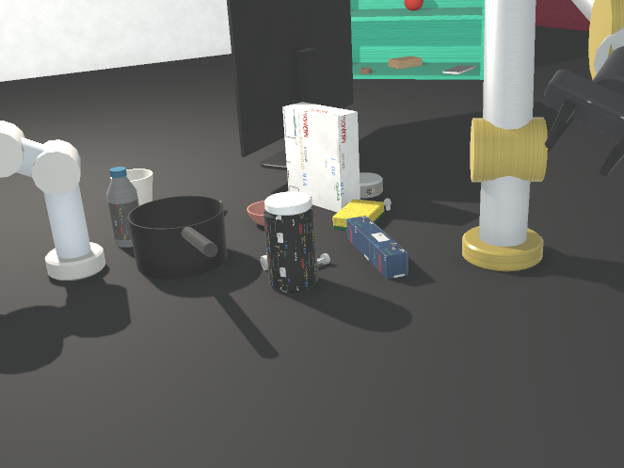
Operator: Taking 2 m as the threshold, is the bottle @ [120, 205] beyond it from the camera?
Robot: no
Operator: I'd like the distance from the camera to the box @ [322, 153].
Robot: 1.51 m
Operator: Which is further off, the point at [329, 219] or the jar @ [291, 241]?
Robot: the point at [329, 219]
Operator: What's the z-distance of the point at [499, 235] from the camera?
Robot: 1.23 m
Operator: quick q: the monitor @ [288, 55] farther from cam than the point at [144, 240]?
Robot: yes
Operator: Is the point at [64, 224] set back farther from the camera than the point at [287, 136]?
Robot: no
